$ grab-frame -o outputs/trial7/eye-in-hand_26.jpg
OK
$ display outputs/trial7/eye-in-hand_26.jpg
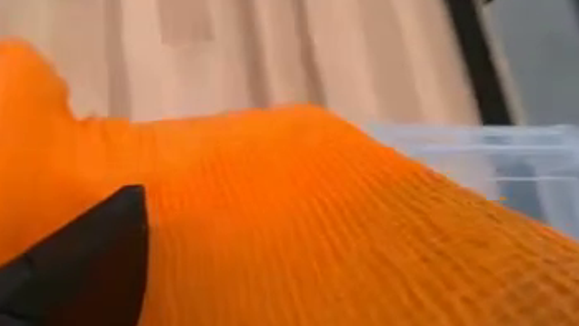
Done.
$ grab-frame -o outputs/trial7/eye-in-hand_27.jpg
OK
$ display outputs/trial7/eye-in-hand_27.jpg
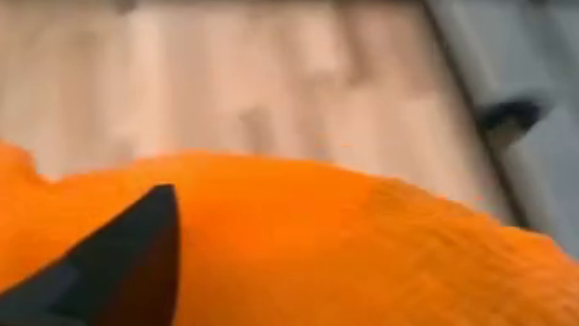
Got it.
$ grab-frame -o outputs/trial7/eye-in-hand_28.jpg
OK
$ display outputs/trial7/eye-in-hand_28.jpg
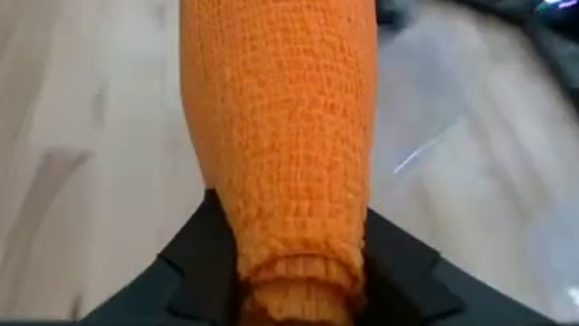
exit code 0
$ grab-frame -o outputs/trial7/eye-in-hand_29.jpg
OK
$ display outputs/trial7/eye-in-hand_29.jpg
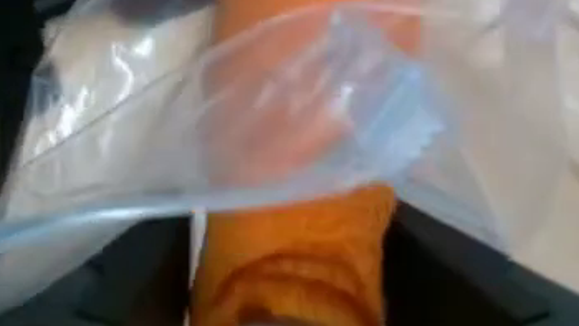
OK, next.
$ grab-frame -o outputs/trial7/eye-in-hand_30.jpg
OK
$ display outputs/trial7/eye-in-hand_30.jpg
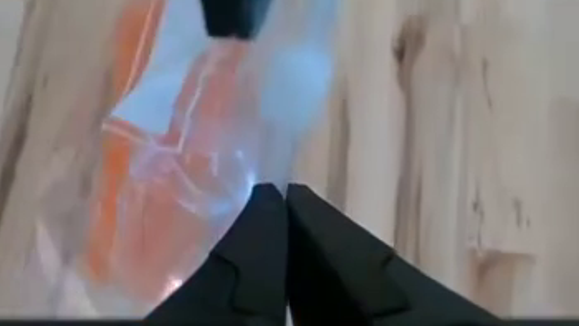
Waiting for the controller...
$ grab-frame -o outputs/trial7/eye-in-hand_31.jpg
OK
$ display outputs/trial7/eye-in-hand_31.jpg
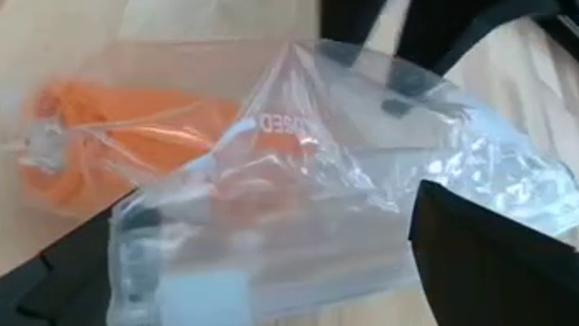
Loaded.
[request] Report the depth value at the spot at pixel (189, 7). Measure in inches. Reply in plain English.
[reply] The spot at pixel (189, 7) appears at a camera distance of 10.2 inches.
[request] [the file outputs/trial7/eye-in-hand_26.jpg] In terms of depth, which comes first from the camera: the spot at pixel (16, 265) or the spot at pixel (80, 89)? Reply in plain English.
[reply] Of the spot at pixel (16, 265) and the spot at pixel (80, 89), the shallower in depth is the spot at pixel (16, 265).
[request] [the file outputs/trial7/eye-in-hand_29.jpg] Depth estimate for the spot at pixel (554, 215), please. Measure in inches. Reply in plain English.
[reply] The depth of the spot at pixel (554, 215) is 12.9 inches.
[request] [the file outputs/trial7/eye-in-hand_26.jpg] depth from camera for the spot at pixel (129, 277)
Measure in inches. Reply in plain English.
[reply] Relative to the camera, the spot at pixel (129, 277) sits at a depth of 3.5 inches.
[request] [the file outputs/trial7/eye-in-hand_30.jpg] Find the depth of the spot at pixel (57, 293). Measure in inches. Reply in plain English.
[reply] Seen from the camera, the spot at pixel (57, 293) lies at a depth of 8.6 inches.
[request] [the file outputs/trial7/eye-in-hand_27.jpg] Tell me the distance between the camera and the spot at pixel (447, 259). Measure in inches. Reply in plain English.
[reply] The spot at pixel (447, 259) has a depth from the camera of 3.3 inches.
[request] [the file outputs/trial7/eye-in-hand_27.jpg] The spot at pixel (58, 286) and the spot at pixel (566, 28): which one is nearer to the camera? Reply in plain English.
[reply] From the camera's viewpoint, the closer of the spot at pixel (58, 286) and the spot at pixel (566, 28) is the spot at pixel (58, 286).
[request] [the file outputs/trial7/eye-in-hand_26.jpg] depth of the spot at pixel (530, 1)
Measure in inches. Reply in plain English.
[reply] From the look of it, the spot at pixel (530, 1) is 66.0 inches from the camera.
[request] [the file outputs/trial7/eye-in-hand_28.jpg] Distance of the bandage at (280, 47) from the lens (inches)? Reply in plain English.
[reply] The distance from the camera to the bandage at (280, 47) comes out to 3.7 inches.
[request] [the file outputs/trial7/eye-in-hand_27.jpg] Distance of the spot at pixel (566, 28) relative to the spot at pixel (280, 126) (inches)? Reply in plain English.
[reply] The distance separating the spot at pixel (280, 126) and the spot at pixel (566, 28) is roughly 72.0 inches.
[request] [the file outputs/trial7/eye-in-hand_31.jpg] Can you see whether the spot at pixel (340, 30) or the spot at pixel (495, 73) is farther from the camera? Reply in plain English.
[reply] Comparing the spot at pixel (340, 30) with the spot at pixel (495, 73), the object at greater depth is the spot at pixel (495, 73).
